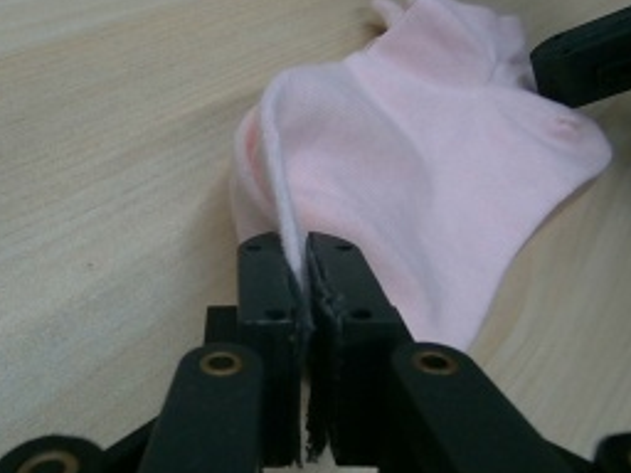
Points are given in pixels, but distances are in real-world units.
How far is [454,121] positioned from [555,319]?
0.071 metres

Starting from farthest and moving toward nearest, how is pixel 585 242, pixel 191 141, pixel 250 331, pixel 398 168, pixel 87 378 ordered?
pixel 585 242 → pixel 398 168 → pixel 191 141 → pixel 87 378 → pixel 250 331

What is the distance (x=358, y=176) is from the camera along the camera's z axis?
0.151 metres

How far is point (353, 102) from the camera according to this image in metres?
0.166

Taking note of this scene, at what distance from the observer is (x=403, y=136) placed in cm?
17.2

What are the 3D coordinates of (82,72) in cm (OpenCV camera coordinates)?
(-6.1, -4.3, 13.5)

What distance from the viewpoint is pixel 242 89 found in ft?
0.519

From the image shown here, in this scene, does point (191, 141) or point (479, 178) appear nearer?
point (191, 141)

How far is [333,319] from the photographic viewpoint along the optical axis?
8.0 cm

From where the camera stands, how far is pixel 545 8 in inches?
11.06

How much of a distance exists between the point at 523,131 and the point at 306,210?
11.1 cm

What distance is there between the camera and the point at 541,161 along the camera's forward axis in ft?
0.652

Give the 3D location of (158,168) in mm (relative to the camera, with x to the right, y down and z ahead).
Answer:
(-39, -17, 131)

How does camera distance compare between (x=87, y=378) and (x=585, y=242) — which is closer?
(x=87, y=378)

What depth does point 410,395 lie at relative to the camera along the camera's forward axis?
0.066m

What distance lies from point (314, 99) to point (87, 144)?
0.211ft

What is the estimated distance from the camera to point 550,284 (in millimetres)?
178

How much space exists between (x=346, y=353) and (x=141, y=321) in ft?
0.175

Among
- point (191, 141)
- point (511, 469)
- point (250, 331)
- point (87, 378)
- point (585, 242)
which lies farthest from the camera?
point (585, 242)

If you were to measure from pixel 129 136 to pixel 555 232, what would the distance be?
144mm

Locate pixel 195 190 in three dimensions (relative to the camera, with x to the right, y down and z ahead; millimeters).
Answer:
(-30, -12, 132)

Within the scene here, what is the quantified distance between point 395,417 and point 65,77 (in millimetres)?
116

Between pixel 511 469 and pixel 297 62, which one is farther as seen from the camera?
pixel 297 62
